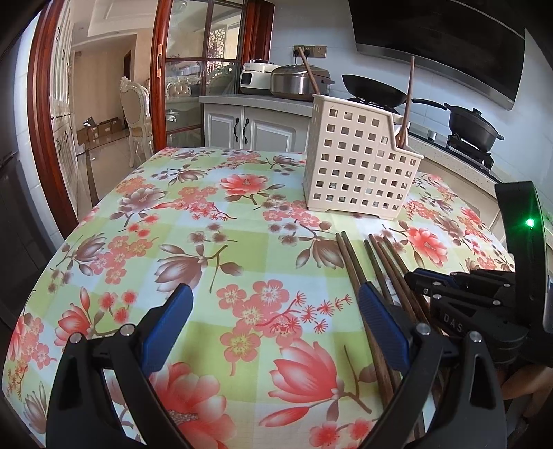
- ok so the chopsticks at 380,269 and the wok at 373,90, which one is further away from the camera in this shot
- The wok.
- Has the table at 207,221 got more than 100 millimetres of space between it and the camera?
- Yes.
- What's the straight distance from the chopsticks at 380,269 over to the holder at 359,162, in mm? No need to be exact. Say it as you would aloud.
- One hundred twenty-seven millimetres.
